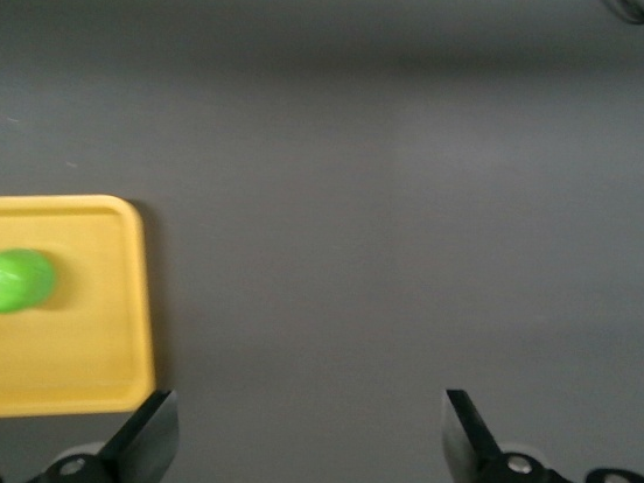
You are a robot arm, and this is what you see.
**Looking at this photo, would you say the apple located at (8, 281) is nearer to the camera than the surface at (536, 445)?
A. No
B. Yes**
B.

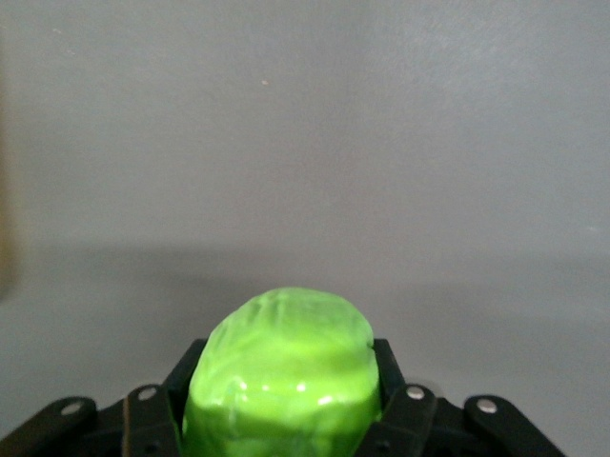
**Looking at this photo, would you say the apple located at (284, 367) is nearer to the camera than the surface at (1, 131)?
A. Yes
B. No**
A.

